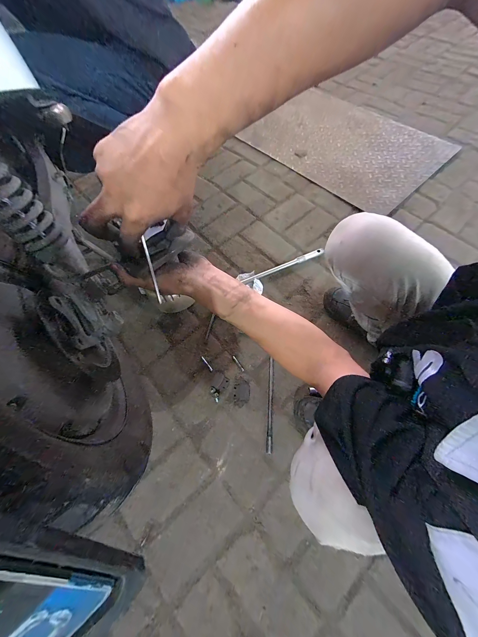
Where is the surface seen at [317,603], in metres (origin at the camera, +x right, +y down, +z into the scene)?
(0.156, 0.566, 0.438)

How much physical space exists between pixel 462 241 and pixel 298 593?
1.079 metres

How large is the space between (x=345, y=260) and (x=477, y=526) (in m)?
0.298

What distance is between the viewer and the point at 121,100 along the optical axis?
2.076 feet

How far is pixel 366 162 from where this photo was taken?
938 mm

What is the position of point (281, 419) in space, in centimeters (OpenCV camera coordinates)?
(10.8, 25.8, 56.3)

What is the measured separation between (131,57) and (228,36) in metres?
0.738

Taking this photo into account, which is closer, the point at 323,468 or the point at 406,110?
the point at 323,468

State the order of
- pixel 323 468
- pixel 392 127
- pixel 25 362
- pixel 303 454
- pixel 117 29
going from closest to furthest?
pixel 323 468 → pixel 303 454 → pixel 25 362 → pixel 117 29 → pixel 392 127

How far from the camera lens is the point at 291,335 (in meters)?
0.305

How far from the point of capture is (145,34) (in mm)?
590

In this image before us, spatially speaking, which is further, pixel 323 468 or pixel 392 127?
pixel 392 127

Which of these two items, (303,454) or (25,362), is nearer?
(303,454)

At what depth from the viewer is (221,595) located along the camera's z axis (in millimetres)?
426

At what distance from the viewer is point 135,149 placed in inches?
6.93

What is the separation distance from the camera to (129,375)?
1.956 feet

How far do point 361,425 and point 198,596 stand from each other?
0.526 m

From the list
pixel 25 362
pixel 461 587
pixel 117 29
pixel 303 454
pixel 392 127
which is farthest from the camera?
pixel 392 127

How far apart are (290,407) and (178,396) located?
297mm

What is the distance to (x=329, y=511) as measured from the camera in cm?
21.4

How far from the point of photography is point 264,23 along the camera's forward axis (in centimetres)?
14.2

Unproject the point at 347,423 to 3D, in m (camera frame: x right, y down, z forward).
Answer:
(0.113, 0.109, 0.228)

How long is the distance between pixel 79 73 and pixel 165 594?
4.004 feet
